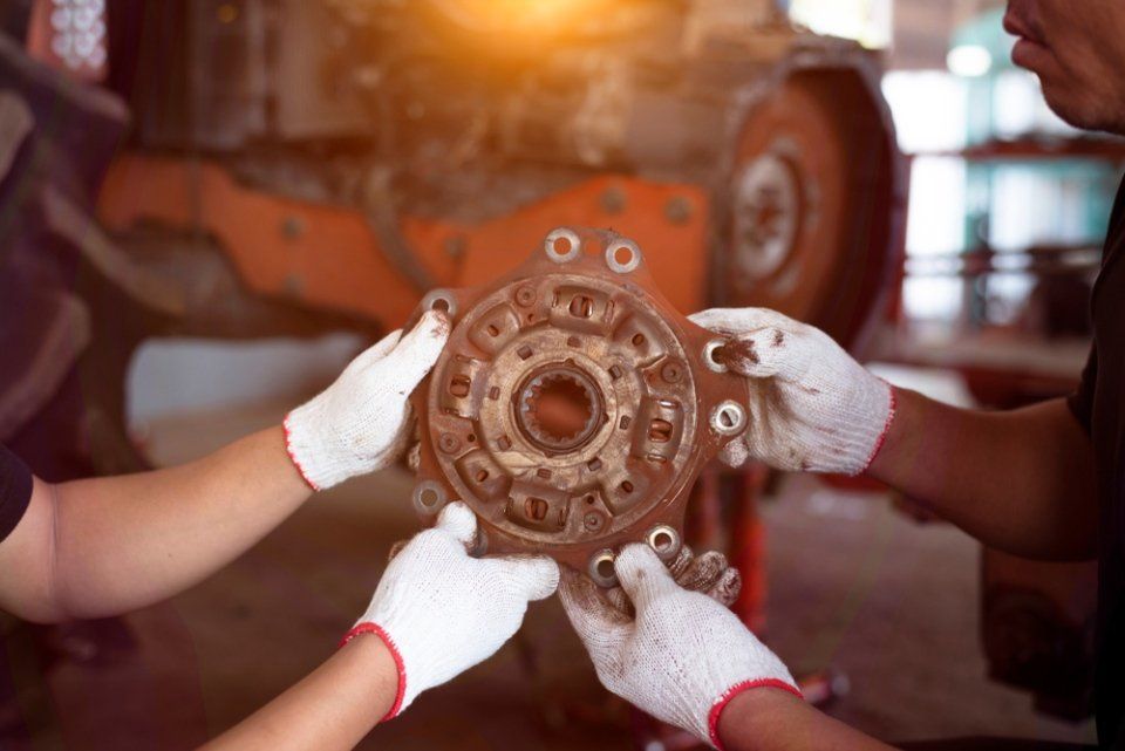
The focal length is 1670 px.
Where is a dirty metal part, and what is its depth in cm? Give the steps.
Location: (571, 407)
Endpoints: (557, 558), (592, 231)
Span in pixels = √((592 - 557)² + (558 - 231)²) = 329 px
True span ≈ 22.8 cm
Distance = focal length · true span / span in pixels = 1670 · 22.8 / 329 = 115.7 cm
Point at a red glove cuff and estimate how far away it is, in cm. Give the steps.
Location: (393, 654)
Endpoints: (365, 623), (401, 708)
Span in pixels = √((401 - 365)² + (708 - 623)²) = 92 px
True span ≈ 6.1 cm
Distance = focal length · true span / span in pixels = 1670 · 6.1 / 92 = 110.7 cm
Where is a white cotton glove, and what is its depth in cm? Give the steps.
Location: (669, 644)
Endpoints: (564, 579), (798, 694)
Span in pixels = √((798 - 564)² + (694 - 579)²) = 261 px
True span ≈ 17.4 cm
Distance = focal length · true span / span in pixels = 1670 · 17.4 / 261 = 111.3 cm
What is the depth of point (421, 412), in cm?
117.4
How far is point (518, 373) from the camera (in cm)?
116.2
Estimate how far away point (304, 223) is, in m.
1.850
